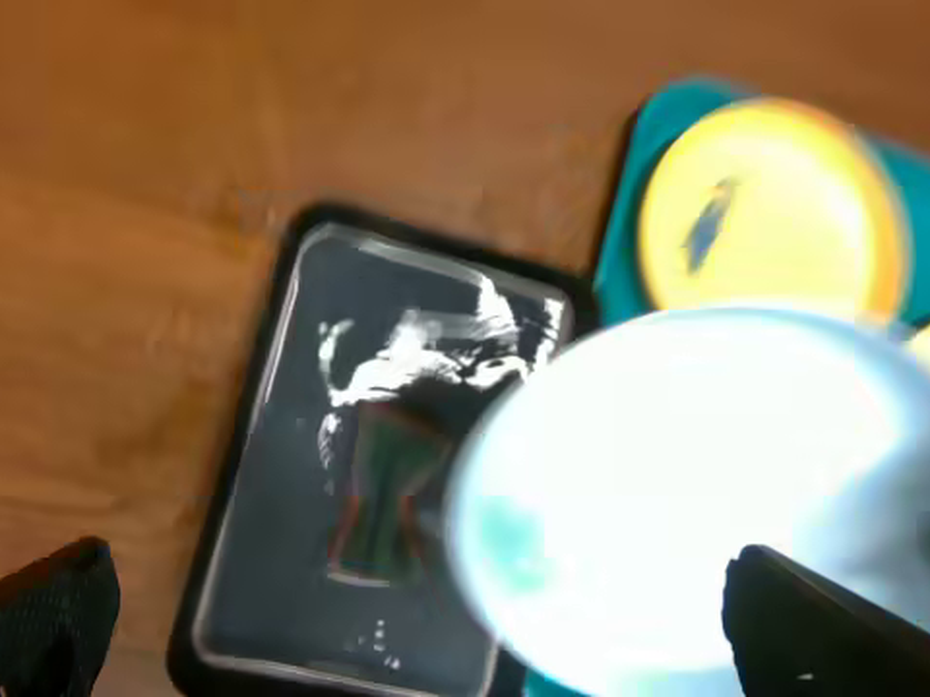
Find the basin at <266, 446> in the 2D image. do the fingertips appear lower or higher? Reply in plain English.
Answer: The fingertips are lower in the 2D image.
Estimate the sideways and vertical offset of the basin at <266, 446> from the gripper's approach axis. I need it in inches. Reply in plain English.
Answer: The sideways and vertical offset from the gripper's axis to the basin at <266, 446> is 3.5 inches to the left and 5.3 inches down.
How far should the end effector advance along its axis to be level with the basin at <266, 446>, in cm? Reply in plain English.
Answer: The approach depth from the fingertips to the basin at <266, 446> is about 22.6 centimetres.
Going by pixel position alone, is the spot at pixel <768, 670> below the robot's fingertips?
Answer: Yes.
